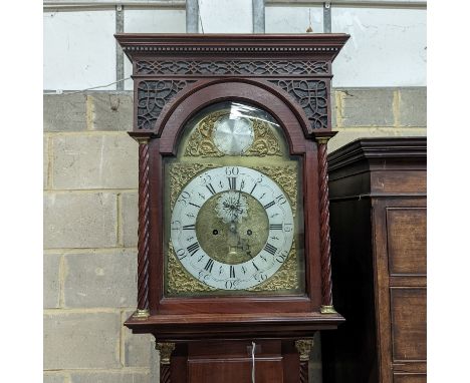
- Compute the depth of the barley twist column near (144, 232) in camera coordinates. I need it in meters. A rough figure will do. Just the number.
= 1.6
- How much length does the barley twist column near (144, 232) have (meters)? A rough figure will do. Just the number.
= 0.4
